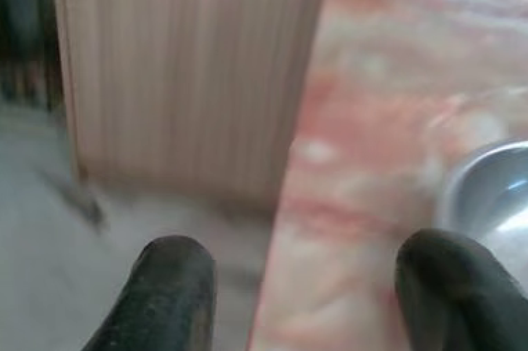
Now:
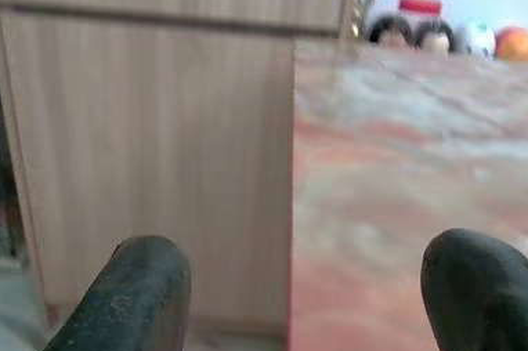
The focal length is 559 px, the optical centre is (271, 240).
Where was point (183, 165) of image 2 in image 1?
[220, 35]
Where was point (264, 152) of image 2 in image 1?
[300, 31]
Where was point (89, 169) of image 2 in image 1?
[130, 30]
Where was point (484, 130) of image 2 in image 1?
[504, 8]
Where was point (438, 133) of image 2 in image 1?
[461, 5]
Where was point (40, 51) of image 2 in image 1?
out of view
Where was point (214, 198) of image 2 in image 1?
[247, 72]
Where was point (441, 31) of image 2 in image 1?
out of view
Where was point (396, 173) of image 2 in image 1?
[413, 28]
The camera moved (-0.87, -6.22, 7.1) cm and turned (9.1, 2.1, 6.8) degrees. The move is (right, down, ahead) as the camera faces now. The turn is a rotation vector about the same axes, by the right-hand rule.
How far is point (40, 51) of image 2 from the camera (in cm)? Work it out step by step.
In image 1: out of view, so can't triangulate
Estimated depth ≈ 90.0 cm
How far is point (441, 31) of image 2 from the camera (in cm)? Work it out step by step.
In image 1: out of view, so can't triangulate
Estimated depth ≈ 130.7 cm
